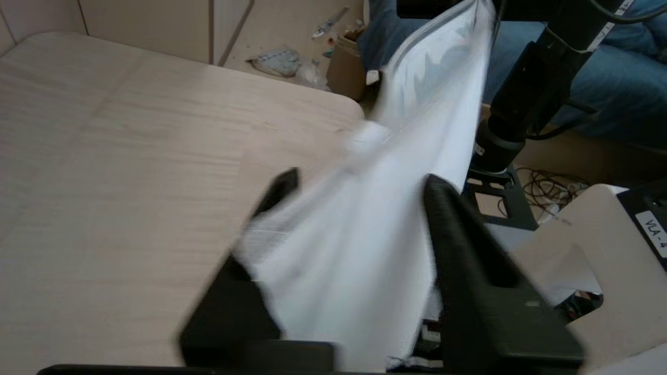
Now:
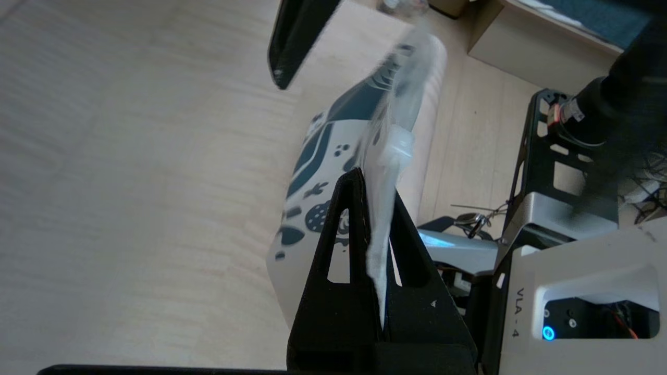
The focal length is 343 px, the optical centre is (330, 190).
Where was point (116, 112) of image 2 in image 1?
[49, 197]
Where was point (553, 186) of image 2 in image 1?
[482, 212]
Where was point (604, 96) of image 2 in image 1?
[494, 133]
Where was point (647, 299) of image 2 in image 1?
[589, 283]
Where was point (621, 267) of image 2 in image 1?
[556, 256]
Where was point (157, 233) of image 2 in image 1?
[110, 312]
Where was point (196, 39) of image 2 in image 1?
[131, 123]
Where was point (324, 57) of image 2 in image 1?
[258, 124]
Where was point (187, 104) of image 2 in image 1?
[129, 180]
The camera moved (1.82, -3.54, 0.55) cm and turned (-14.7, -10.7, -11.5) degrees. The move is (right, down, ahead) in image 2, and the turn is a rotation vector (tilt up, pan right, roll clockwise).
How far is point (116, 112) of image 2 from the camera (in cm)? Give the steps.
Same point in image 1: (49, 197)
Lens distortion: small
Corrected for the turn = (49, 197) rotated by (14.7, 10.7, 11.5) degrees = (145, 66)
Parallax in y = 66 - 112 = -46 px
Pixels from centre = 66 - 190 = -124 px
Depth = (focal length * move down - pixels from centre * move ahead) / parallax = (343 * (-3.54) - (-124) * 0.55) / (-46) = (-1214.22 - (-68.2)) / (-46) = -1146.02 / (-46) = 24.9 cm
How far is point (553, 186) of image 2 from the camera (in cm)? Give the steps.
Same point in image 1: (482, 212)
Lens distortion: small
Corrected for the turn = (482, 212) rotated by (14.7, 10.7, 11.5) degrees = (568, 162)
Parallax in y = 162 - 186 = -24 px
Pixels from centre = 162 - 190 = -28 px
Depth = (focal length * move down - pixels from centre * move ahead) / parallax = (343 * (-3.54) - (-28) * 0.55) / (-24) = (-1214.22 - (-15.4)) / (-24) = -1198.82 / (-24) = 50.0 cm
